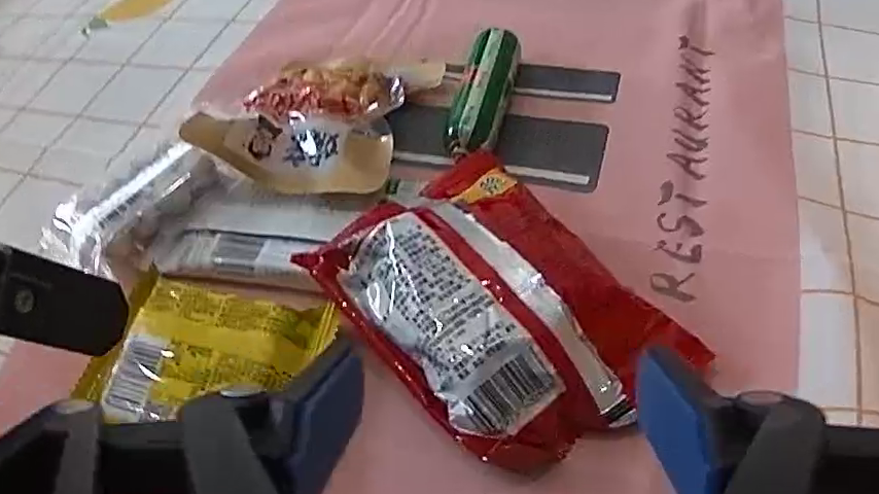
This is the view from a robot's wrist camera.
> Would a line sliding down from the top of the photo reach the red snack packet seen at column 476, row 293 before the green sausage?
No
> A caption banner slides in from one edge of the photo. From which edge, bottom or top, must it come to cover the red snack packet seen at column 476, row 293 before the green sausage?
Bottom
